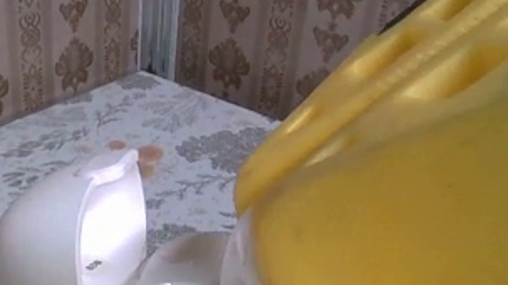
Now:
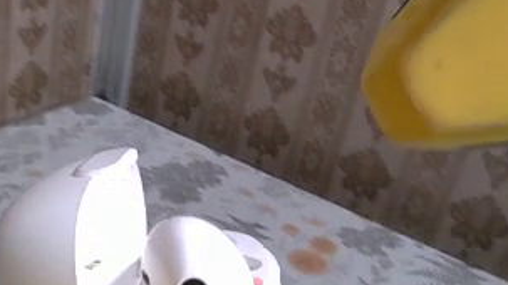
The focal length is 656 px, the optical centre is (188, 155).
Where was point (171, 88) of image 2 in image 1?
[219, 56]
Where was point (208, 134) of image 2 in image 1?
[260, 101]
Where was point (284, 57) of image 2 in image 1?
[334, 14]
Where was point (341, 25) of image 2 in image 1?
out of view
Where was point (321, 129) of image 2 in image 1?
hidden
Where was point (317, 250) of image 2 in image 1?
hidden
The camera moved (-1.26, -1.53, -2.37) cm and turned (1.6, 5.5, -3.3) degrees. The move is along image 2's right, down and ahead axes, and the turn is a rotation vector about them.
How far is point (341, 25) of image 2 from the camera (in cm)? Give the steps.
Same point in image 1: out of view, so can't triangulate
Depth by eye ≈ 76.8 cm
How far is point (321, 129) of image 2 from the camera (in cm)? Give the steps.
Same point in image 1: hidden, so can't triangulate
Depth by eye ≈ 82.3 cm
